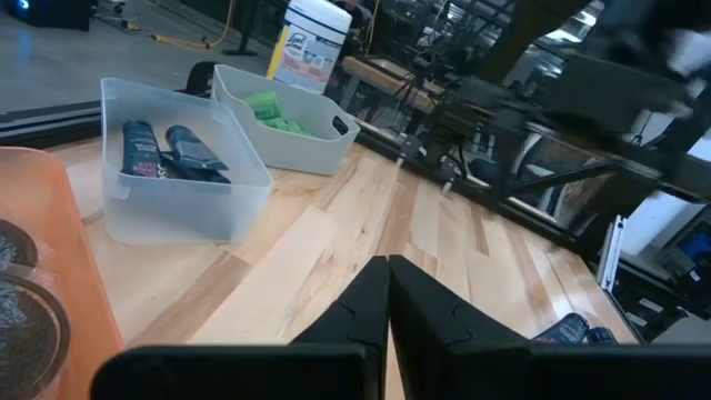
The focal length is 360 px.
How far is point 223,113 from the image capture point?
1.374ft

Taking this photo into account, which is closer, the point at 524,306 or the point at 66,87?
the point at 524,306

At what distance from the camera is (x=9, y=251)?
7.77 inches

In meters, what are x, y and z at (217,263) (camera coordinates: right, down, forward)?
(-0.118, 0.050, 0.301)

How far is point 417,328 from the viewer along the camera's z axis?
73 mm

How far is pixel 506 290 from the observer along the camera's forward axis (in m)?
0.471

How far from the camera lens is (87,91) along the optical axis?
7.536ft

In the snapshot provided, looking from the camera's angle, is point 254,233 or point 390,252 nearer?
point 254,233

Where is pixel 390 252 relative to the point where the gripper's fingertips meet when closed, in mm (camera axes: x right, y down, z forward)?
(29, 40, 324)

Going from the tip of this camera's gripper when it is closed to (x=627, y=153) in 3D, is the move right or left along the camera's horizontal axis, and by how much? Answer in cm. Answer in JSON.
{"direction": "right", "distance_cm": 17.3}

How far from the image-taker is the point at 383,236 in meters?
0.462

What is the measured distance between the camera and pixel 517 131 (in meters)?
0.283

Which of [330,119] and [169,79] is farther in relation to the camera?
[169,79]

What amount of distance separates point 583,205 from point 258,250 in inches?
26.55

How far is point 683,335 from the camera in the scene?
71.3 cm

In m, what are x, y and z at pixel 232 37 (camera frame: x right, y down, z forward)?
(-1.676, -2.235, 4.787)

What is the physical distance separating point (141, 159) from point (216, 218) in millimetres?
121

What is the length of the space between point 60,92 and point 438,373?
2.849 meters

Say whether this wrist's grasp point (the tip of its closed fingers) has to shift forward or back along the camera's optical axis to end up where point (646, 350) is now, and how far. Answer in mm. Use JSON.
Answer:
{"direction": "back", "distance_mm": 75}

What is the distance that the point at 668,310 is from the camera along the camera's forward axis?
71.5 centimetres

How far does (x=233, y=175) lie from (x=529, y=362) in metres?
0.369

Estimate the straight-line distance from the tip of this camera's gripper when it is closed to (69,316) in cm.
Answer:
18.7

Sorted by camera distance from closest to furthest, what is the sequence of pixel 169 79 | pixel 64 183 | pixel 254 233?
pixel 64 183 → pixel 254 233 → pixel 169 79

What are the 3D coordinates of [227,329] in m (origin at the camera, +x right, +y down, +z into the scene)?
(-0.092, 0.088, 0.252)

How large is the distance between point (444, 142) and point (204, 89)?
0.464 m

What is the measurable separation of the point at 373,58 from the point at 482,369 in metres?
2.449

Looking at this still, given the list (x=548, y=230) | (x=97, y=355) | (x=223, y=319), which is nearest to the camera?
(x=97, y=355)
